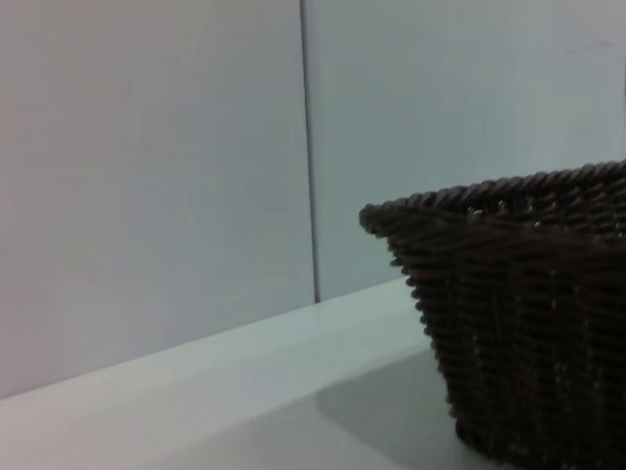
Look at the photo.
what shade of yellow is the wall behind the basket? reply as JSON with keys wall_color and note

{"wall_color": "pale grey-white", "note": "the wall isn't yellow"}

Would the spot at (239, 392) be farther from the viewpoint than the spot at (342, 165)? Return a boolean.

false

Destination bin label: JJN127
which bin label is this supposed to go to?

JJN127

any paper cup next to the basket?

No, there's no paper cup in view.

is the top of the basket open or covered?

open

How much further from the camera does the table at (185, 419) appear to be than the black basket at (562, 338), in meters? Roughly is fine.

around 0.10 m

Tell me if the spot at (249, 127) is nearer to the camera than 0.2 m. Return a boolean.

false

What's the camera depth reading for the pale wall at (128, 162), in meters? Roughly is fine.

around 0.39 m

